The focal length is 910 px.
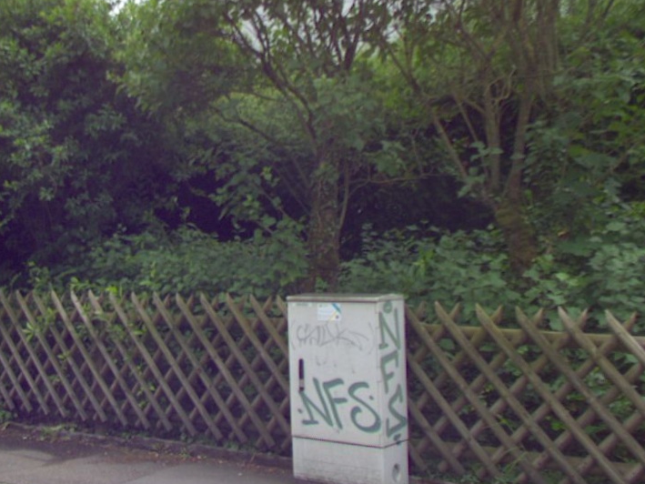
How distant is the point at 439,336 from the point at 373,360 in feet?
1.47

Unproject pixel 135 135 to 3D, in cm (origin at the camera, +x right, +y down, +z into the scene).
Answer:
(-157, -89, 759)

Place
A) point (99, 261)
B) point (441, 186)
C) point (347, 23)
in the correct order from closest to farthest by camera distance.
1. point (347, 23)
2. point (99, 261)
3. point (441, 186)

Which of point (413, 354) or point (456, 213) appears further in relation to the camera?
point (456, 213)

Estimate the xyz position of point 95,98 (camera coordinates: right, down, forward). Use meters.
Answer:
(-1.96, -1.22, 7.72)

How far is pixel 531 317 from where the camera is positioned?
587 centimetres

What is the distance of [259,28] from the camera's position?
23.3 feet

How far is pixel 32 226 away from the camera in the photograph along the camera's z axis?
27.0 feet

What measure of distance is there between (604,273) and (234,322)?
2364mm

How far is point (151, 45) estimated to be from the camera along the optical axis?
7.05m

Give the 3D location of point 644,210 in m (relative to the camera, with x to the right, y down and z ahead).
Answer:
(1.96, -0.19, 6.43)

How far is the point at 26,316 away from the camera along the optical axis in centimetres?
709

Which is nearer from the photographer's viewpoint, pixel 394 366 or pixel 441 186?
pixel 394 366

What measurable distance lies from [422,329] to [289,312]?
1.11 metres

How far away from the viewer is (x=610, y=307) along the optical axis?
6.18 metres

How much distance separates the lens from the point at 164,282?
267 inches

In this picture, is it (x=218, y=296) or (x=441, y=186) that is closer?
(x=218, y=296)

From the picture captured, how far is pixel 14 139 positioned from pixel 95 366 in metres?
2.06

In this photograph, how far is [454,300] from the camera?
22.2 ft

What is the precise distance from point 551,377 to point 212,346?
212 centimetres

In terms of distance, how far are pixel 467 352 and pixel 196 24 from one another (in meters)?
2.77

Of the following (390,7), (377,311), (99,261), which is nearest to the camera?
(377,311)

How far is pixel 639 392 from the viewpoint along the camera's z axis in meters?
5.22
